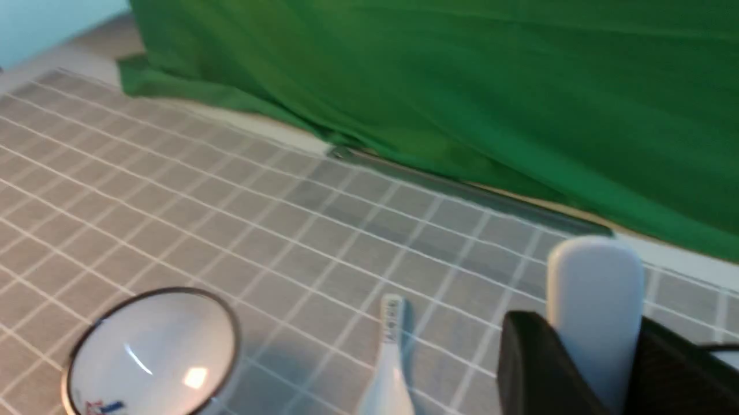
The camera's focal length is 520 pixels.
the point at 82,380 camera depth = 33.4 centimeters
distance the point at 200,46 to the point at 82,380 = 43.3 centimeters
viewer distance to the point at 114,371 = 34.9 centimeters
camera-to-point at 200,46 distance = 63.5 centimeters
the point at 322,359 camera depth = 38.5 centimeters
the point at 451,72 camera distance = 47.1 centimeters
